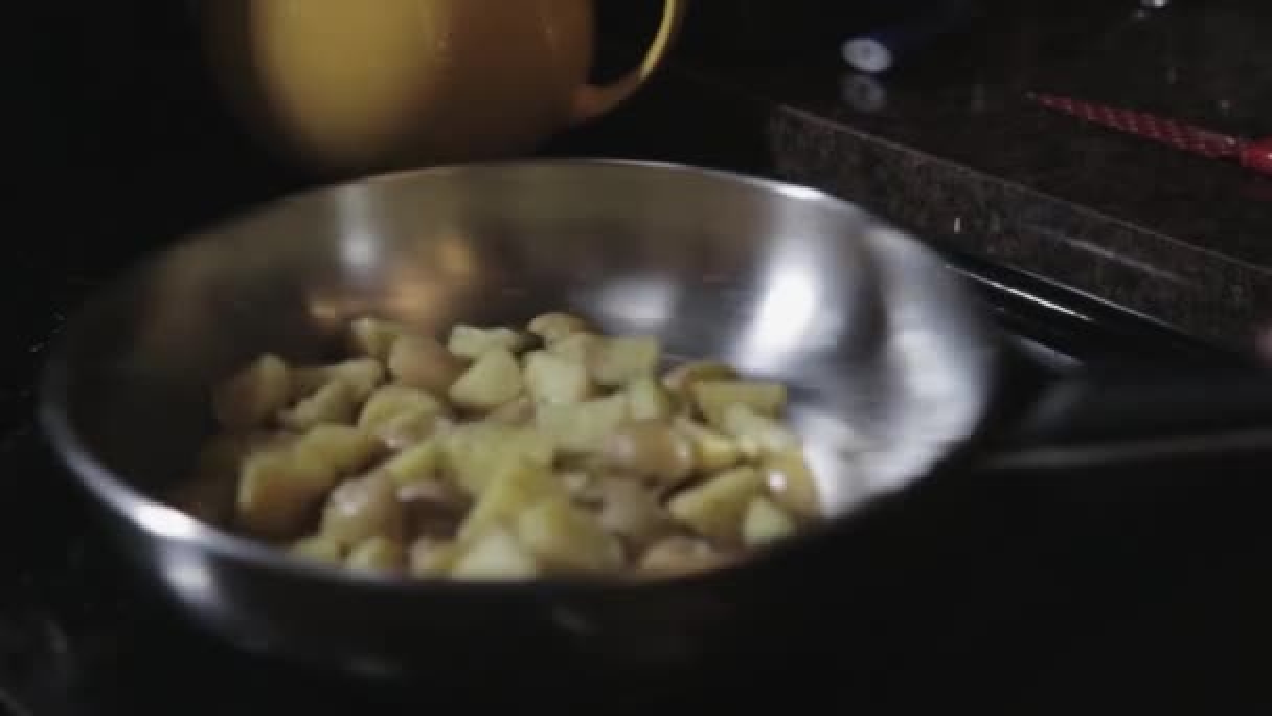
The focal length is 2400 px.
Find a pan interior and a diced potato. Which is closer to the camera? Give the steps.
Pan interior: at (526, 262), depth ≈ 72.9 cm
Diced potato: at (492, 451), depth ≈ 62.6 cm
Comparison: 62.6 < 72.9
Closer: diced potato
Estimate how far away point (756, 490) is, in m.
0.629
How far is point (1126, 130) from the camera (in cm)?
79.7
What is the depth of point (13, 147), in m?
0.759
